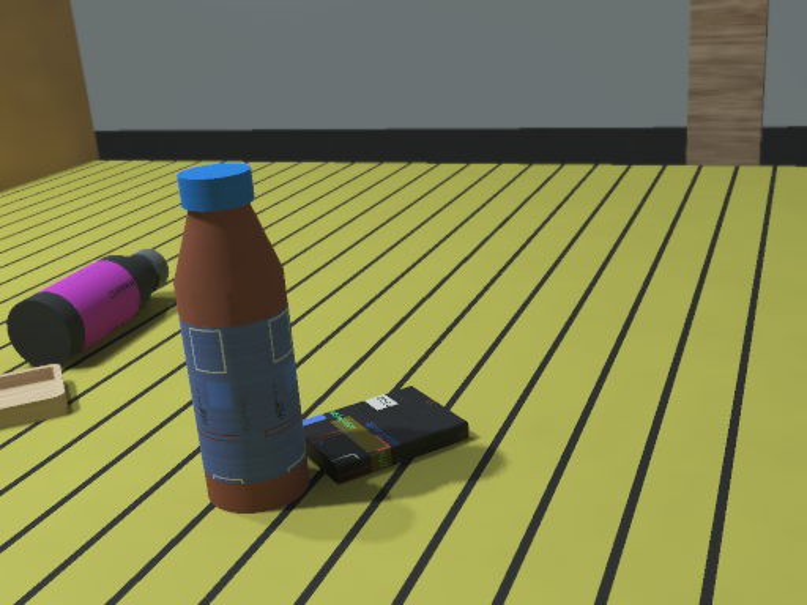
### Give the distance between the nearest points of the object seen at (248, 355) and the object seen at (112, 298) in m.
0.179 meters

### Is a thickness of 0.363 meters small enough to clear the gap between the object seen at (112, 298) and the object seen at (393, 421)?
nope

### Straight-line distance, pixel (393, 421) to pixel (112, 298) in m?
0.245 meters

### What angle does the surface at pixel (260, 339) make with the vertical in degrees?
0 deg

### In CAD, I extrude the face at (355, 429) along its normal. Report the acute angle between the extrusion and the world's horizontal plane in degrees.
90 deg

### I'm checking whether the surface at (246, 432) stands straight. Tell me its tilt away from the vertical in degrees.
0 deg

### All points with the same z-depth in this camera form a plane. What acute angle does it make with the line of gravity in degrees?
20 deg

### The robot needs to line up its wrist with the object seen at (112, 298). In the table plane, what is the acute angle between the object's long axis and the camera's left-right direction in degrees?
73 deg

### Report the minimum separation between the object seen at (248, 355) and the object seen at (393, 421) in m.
0.006 meters

